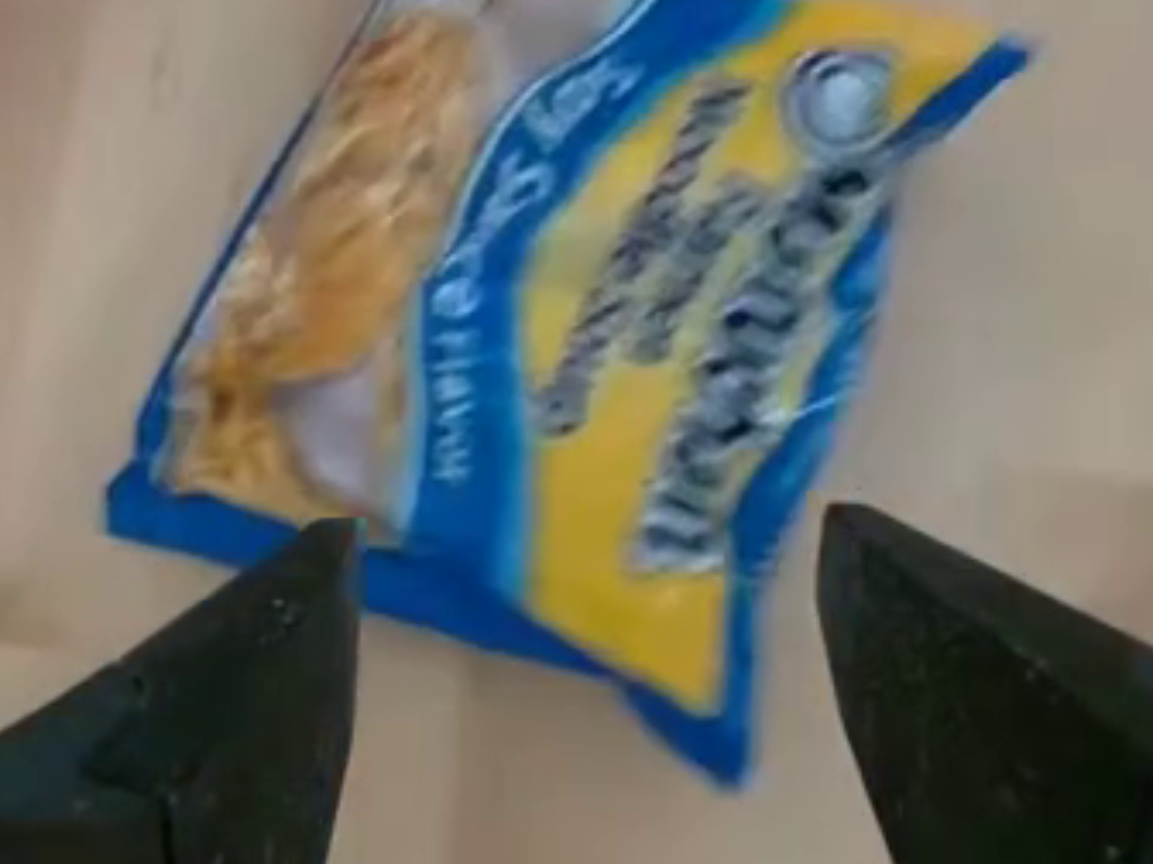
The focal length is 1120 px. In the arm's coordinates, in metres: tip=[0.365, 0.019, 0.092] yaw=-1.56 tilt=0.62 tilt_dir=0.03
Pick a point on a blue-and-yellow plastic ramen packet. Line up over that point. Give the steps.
Blue-and-yellow plastic ramen packet: at (519, 358)
Spot straight below the gripper: (557, 627)
Offset right in the picture ≈ -0.006 m
Offset up in the picture ≈ 0.042 m
Picture right, in the arm's axes = (cos(yaw), sin(yaw)) = (cos(-1.56), sin(-1.56)) = (0.011, -1.000)
Picture up, in the arm's axes = (-sin(yaw), cos(yaw)) = (1.000, 0.011)
Move = offset right × picture right + offset up × picture up = -0.006 × (0.011, -1.000) + 0.042 × (1.000, 0.011) = (0.042, 0.006) m
Target = tip + move = (0.365, 0.019) + (0.042, 0.006) = (0.407, 0.025) m
Length of the move = √(0.042² + 0.006²) = 0.042 m
Lined up already (within 0.02 m)? 0.042 ≥ 0.02, so no
